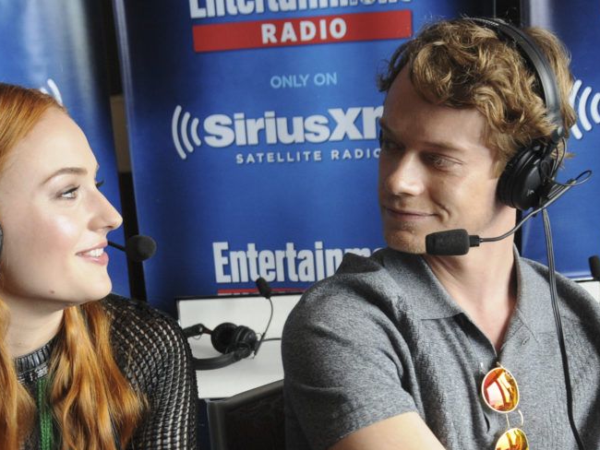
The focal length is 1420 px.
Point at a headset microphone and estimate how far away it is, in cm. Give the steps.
Pixel: (467, 241)
Opposite edges: (426, 252), (588, 179)
Apparent span = √((588 − 426)² + (252 − 179)²) = 178 px
Actual span ≈ 18.3 cm
Depth = focal length × actual span / apparent span = 1420 × 18.3 / 178 = 146.0 cm
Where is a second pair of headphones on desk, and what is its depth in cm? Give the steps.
Pixel: (229, 338)
Opposite edges: (196, 368), (270, 293)
Apparent span = √((270 − 196)² + (368 − 293)²) = 105 px
Actual span ≈ 18.1 cm
Depth = focal length × actual span / apparent span = 1420 × 18.1 / 105 = 244.8 cm
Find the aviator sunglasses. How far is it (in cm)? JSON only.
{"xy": [504, 405], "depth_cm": 148.4}
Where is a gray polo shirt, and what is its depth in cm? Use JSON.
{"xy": [440, 378], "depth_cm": 146.0}
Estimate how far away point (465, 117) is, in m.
1.487
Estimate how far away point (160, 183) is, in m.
2.839
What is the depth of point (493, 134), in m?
1.491
